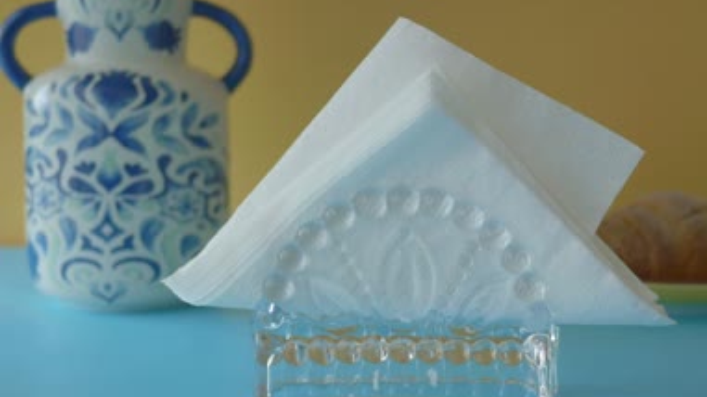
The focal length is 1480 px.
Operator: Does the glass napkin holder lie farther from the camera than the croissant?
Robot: nope
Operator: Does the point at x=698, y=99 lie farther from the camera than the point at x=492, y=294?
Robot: yep
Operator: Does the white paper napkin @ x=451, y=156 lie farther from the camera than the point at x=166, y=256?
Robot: nope
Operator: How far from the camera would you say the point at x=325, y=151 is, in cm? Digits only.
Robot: 67.4
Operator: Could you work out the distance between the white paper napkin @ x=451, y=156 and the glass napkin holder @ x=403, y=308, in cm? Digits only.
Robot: 7.3
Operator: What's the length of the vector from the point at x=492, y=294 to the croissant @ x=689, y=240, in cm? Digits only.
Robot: 24.5
